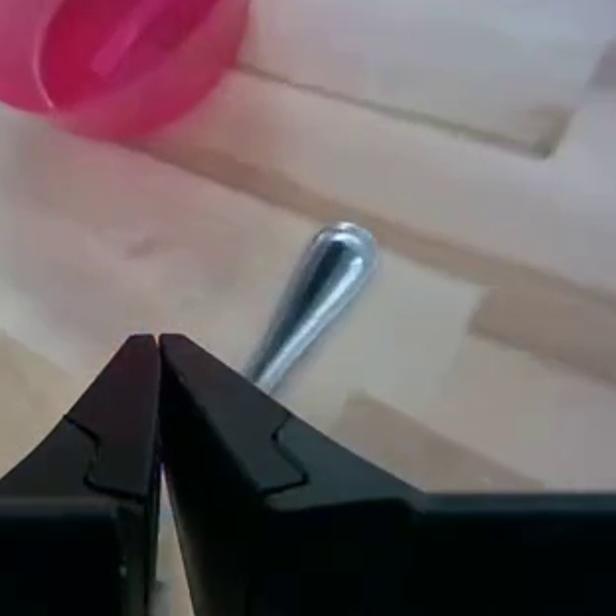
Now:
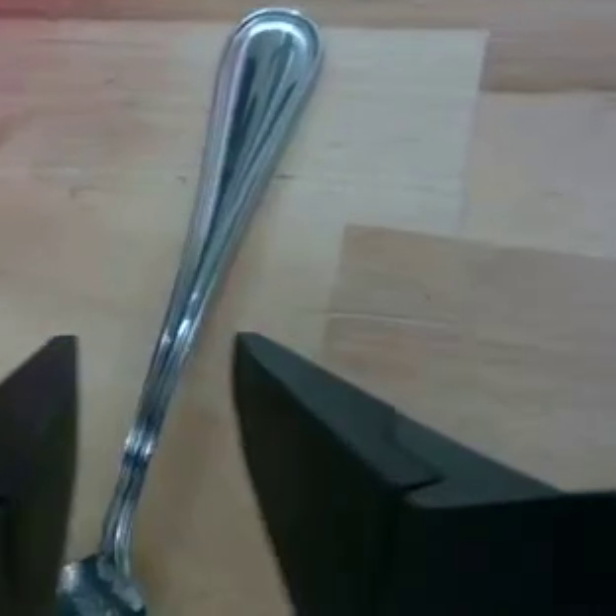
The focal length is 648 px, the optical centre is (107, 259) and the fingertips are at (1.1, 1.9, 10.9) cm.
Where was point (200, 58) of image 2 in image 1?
[290, 238]
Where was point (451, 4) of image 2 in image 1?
[468, 262]
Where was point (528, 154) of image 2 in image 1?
[482, 382]
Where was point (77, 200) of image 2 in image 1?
[185, 312]
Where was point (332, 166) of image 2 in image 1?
[358, 349]
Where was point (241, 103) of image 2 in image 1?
[314, 283]
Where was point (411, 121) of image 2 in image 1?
[416, 334]
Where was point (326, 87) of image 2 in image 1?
[369, 291]
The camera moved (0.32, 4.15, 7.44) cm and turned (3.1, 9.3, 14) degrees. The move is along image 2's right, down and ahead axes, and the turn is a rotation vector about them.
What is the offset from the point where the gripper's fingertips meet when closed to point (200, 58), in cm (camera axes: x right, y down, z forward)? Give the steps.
In image 1: (290, 238)
Lens distortion: small
With the camera's turn undone = (290, 238) rotated by (-3.1, -9.3, -14) degrees = (175, 243)
Shift in y = 243 - 58 = 185 px
Pixels from centre = 243 - 259 = -16 px
Depth = (focal length * move down - pixels from centre * move ahead) / shift = (648 * 4.15 - (-16) * 7.44) / 185 = (2689.2 - (-119.04)) / 185 = 2808.24 / 185 = 15.2 cm
Right of the camera = (x - centre x) * depth / focal length = (200 - 107) * 15.2 / 648 = 2.2 cm
Down from the camera = (y - centre y) * depth / focal length = (58 - 259) * 15.2 / 648 = -4.7 cm
Offset = (right, down, depth) - fingertips = (2.2, -4.7, 15.2) - (1.1, 1.9, 10.9) = (1.1, -6.6, 4.3) cm
Would the fingertips close on that exact spot? no
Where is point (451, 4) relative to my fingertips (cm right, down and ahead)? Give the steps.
In image 1: (468, 262)
Lens distortion: small
With the camera's turn undone = (468, 262) rotated by (-3.1, -9.3, -14) degrees = (336, 226)
Shift in y = 226 - 4 = 222 px
Pixels from centre = 226 - 259 = -33 px
Depth = (focal length * move down - pixels from centre * move ahead) / shift = (648 * 4.15 - (-33) * 7.44) / 222 = (2689.2 - (-245.52)) / 222 = 2934.72 / 222 = 13.2 cm
Right of the camera = (x - centre x) * depth / focal length = (451 - 107) * 13.2 / 648 = 7.0 cm
Down from the camera = (y - centre y) * depth / focal length = (4 - 259) * 13.2 / 648 = -5.2 cm
Offset = (right, down, depth) - fingertips = (7.0, -5.2, 13.2) - (1.1, 1.9, 10.9) = (5.9, -7.1, 2.3) cm
Would the fingertips close on that exact spot? no
